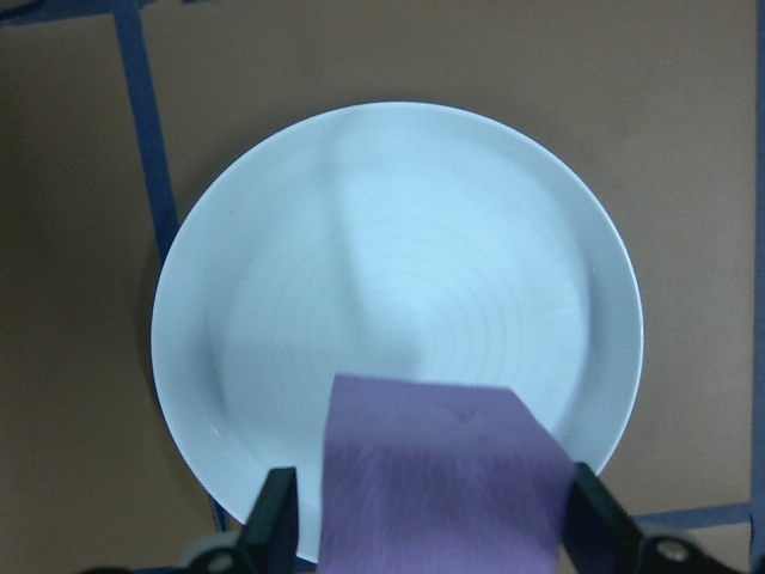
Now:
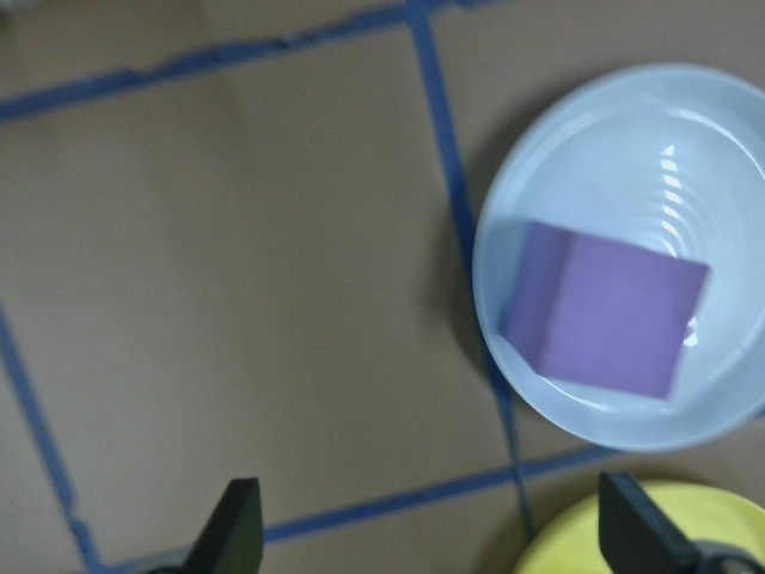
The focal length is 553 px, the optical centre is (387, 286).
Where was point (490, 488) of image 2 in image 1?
out of view
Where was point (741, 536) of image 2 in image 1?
out of view
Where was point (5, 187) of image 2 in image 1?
out of view
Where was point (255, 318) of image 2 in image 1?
out of view
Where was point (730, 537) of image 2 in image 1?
out of view
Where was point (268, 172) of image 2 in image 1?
out of view
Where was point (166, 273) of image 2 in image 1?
out of view
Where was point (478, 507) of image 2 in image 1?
out of view
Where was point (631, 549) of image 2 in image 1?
on the gripper
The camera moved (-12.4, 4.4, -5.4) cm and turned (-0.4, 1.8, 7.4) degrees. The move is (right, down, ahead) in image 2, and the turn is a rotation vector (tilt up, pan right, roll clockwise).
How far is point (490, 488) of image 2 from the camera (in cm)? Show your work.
In image 1: out of view, so can't triangulate
Estimated depth ~ 31.5 cm
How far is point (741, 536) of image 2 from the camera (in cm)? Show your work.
In image 1: out of view, so can't triangulate
Estimated depth ~ 32.6 cm
